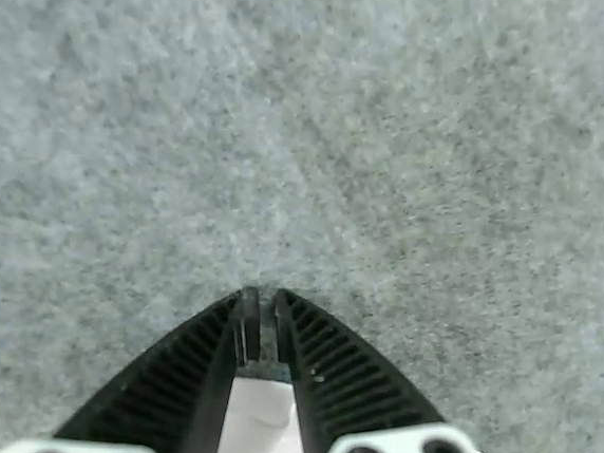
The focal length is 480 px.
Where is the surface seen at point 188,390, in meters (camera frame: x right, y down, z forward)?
(-0.022, 0.031, 0.092)

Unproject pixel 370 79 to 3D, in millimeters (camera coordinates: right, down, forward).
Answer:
(15, -33, 109)

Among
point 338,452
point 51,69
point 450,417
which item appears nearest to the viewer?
point 338,452

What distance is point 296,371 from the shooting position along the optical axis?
0.099m

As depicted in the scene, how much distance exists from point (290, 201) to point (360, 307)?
0.034m

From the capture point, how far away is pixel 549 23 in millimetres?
113

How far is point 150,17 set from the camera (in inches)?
3.83

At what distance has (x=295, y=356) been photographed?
3.90 inches

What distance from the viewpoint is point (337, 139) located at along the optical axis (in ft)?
0.366

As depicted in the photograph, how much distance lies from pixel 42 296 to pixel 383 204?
8.3 centimetres

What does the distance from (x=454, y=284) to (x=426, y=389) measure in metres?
0.032

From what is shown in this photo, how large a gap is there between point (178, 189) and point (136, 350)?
1.66 inches

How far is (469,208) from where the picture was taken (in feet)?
0.402

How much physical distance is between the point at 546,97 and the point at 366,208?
50 millimetres

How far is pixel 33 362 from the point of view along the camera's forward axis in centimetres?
11.3

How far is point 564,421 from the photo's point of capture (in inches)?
5.85

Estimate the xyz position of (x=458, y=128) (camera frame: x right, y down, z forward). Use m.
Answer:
(0.037, -0.023, 0.116)

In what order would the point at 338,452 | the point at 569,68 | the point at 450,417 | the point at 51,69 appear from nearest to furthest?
1. the point at 338,452
2. the point at 51,69
3. the point at 569,68
4. the point at 450,417

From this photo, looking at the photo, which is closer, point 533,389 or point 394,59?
point 394,59

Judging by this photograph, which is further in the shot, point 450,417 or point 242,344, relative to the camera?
point 450,417

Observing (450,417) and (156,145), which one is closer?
(156,145)

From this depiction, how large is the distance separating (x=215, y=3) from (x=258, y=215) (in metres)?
0.047

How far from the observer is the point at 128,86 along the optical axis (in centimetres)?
10.0
